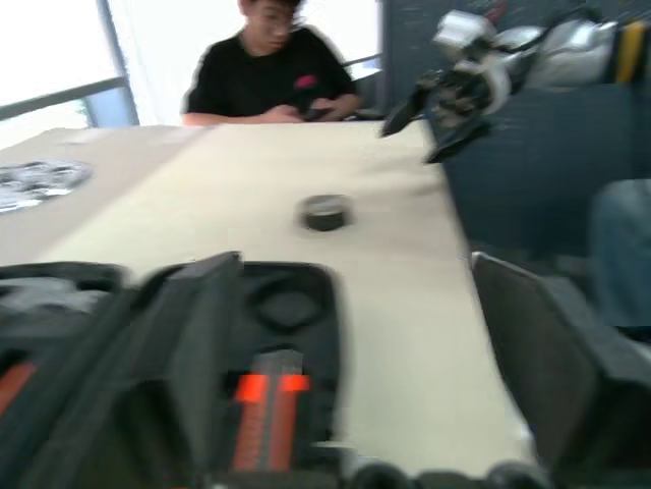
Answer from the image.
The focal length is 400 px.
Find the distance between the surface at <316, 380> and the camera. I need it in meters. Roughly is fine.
0.20 m

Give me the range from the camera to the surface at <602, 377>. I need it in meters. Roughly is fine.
0.06 m

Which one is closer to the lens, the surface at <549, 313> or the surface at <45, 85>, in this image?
The surface at <549, 313>

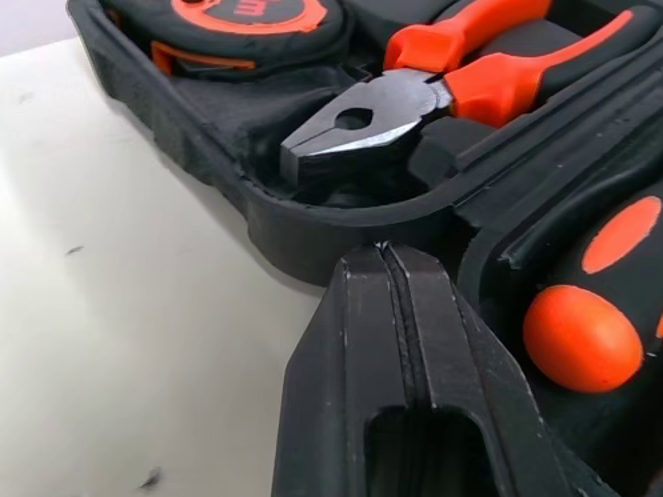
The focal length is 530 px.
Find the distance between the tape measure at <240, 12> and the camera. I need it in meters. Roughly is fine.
0.14 m

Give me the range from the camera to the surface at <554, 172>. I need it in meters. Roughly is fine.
0.11 m

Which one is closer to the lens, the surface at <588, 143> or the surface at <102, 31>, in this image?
The surface at <588, 143>

